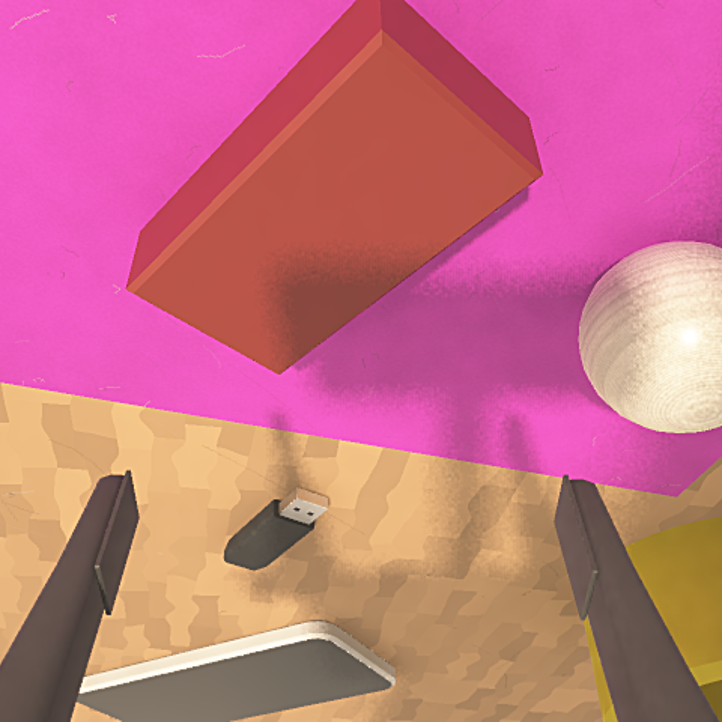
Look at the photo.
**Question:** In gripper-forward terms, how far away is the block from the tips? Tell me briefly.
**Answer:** Looks like 2.3 inches.

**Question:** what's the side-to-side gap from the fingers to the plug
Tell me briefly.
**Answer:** My estimate is 1.0 inches to the left.

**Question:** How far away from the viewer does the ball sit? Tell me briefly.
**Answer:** About 6.6 inches from the camera.

